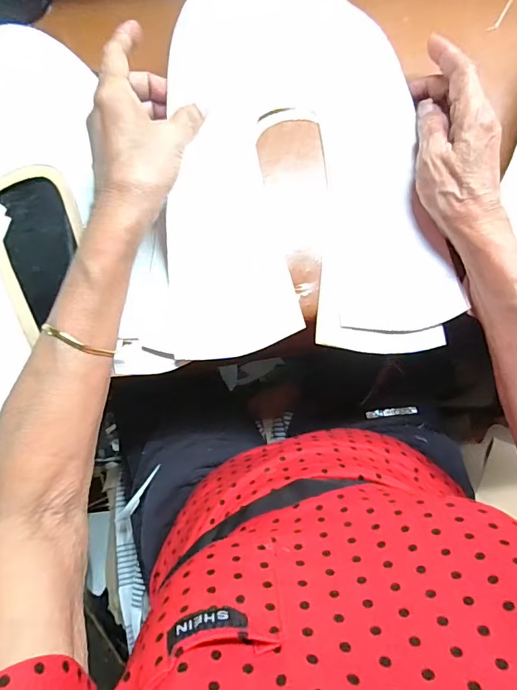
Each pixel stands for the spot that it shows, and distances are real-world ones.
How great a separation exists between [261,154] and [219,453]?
0.952 ft

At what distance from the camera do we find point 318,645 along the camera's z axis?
0.192 metres

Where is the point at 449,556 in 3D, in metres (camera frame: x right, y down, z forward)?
(0.095, 0.105, 0.221)

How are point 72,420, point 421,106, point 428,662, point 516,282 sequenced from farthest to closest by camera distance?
point 421,106
point 516,282
point 72,420
point 428,662

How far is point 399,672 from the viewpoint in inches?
6.97

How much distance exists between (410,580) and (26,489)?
21.0 cm

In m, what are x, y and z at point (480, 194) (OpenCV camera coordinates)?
(0.151, -0.103, 0.308)

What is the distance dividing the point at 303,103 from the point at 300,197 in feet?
0.244

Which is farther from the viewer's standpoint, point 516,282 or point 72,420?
point 516,282

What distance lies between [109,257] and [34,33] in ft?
0.752

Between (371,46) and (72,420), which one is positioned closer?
(72,420)

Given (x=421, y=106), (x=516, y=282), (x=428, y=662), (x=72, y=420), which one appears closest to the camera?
(x=428, y=662)

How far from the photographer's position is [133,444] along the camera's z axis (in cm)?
48.7

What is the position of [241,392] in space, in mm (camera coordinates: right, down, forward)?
(-21, 59, 549)

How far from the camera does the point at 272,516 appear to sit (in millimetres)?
288

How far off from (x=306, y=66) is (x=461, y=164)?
147mm

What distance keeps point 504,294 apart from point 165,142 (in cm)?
24.8

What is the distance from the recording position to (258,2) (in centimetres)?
34.1

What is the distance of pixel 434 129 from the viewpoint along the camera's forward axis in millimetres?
322

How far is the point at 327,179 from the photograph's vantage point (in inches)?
14.30

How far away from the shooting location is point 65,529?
26.8cm

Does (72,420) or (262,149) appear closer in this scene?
(72,420)

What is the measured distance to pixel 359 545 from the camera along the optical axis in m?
0.239
